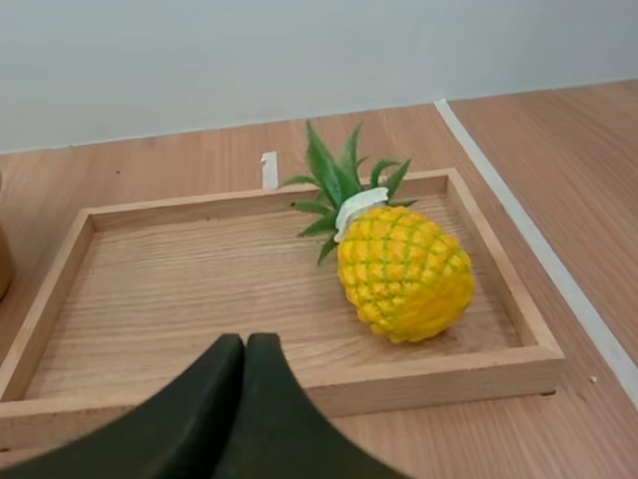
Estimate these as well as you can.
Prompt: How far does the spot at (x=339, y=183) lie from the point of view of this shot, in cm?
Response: 27.2 centimeters from the camera.

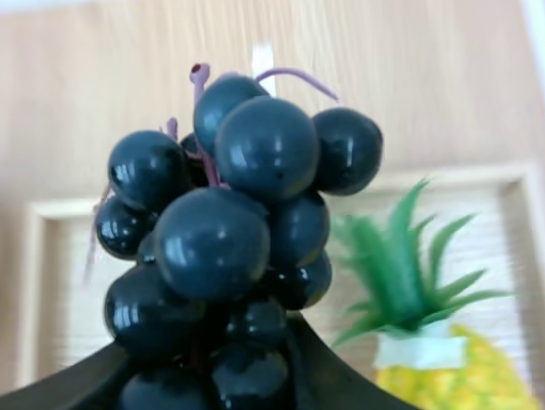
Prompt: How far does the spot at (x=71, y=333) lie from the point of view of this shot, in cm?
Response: 21.6 centimeters from the camera.

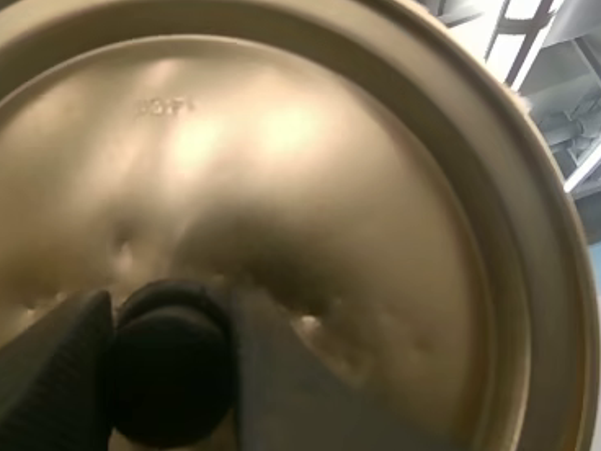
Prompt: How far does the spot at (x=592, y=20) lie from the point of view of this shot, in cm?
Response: 265.5 centimeters from the camera.

